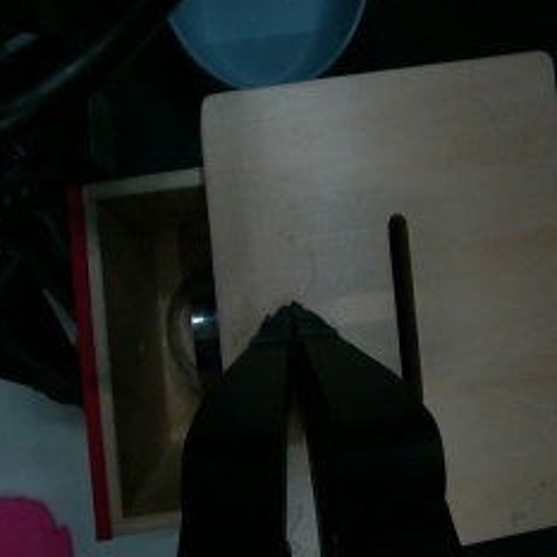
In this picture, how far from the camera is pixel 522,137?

152 mm

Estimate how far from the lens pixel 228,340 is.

137 mm

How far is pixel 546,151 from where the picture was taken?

153 mm

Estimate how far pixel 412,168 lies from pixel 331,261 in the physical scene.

42 mm

